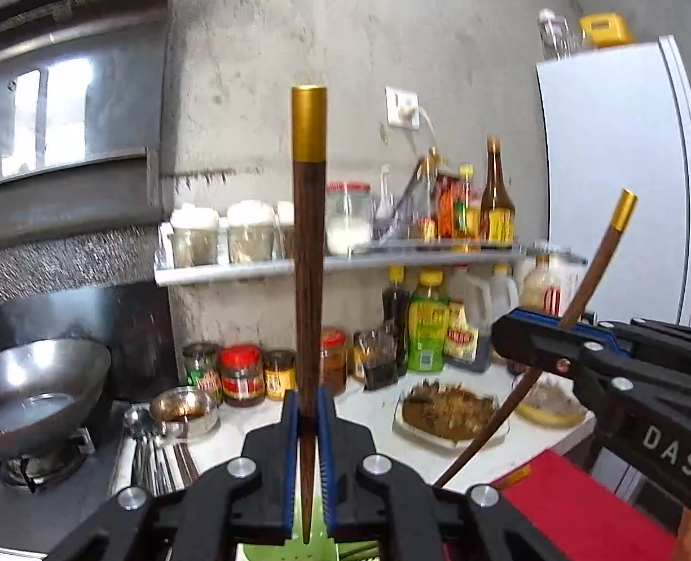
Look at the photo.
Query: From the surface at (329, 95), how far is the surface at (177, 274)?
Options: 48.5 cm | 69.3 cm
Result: 48.5 cm
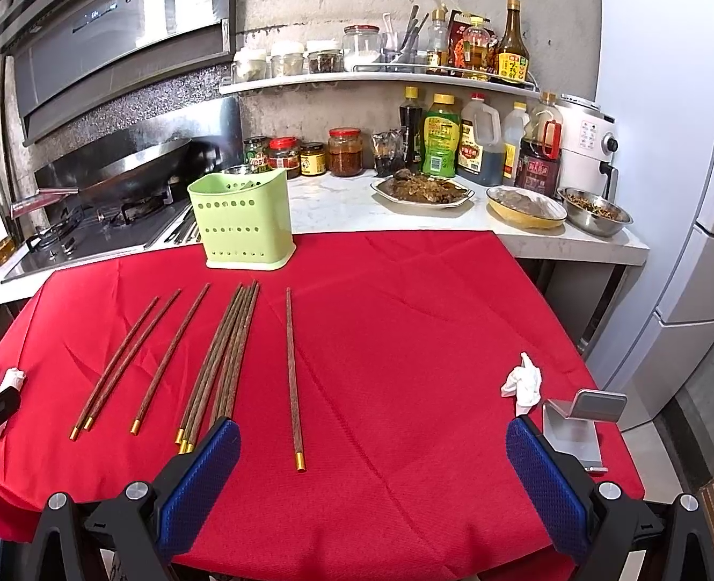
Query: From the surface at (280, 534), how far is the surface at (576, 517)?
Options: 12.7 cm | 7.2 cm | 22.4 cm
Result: 22.4 cm
